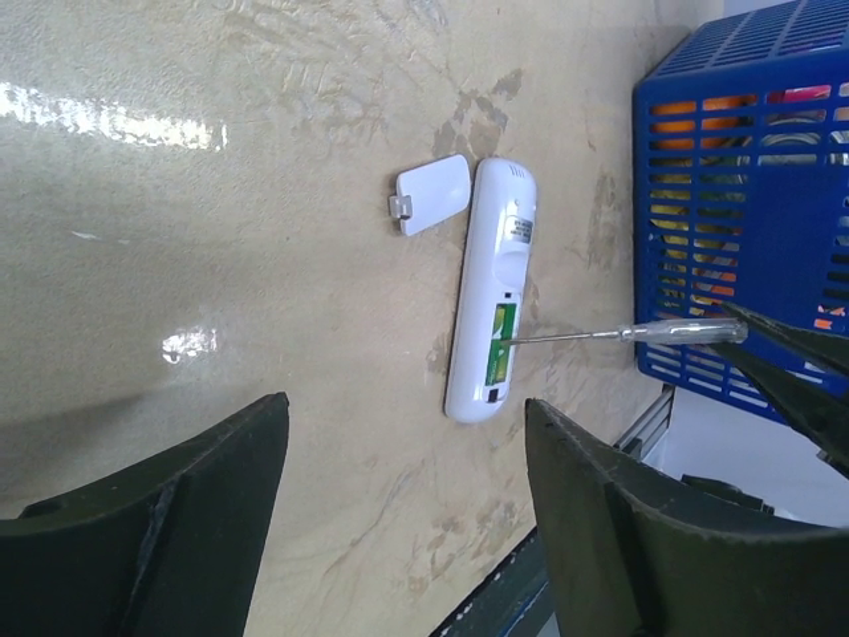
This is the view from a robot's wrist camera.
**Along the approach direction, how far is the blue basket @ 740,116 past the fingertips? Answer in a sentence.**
For the fingertips to be even with the blue basket @ 740,116, the arm must advance 30 cm.

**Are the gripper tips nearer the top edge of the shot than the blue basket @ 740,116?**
No.

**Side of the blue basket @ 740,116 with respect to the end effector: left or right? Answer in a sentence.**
In the photo, the blue basket @ 740,116 is found to the right of the gripper.

